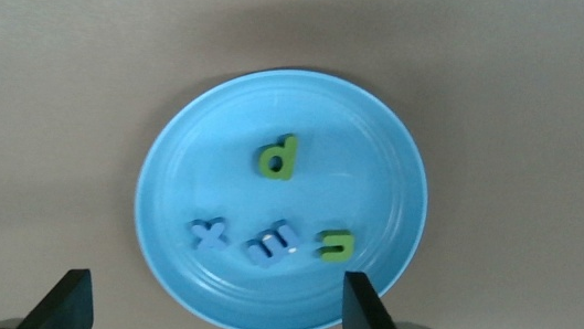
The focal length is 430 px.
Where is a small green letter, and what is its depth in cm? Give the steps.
Location: (276, 162)
Edges: (261, 153), (294, 159)
Size in the image = √((294 - 261)² + (159 - 153)²) = 34 px
Actual size ≈ 2.3 cm
Distance = focal length × actual size / size in the image = 430 × 2.3 / 34 = 29.1 cm
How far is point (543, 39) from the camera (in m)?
0.293
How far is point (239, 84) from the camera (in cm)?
27.2
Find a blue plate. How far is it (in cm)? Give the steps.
Location: (357, 181)
Edges: (136, 202), (426, 202)
Size in the image = 426 - 136 = 290 px
Actual size ≈ 19.8 cm
Distance = focal length × actual size / size in the image = 430 × 19.8 / 290 = 29.4 cm
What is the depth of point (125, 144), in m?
0.302
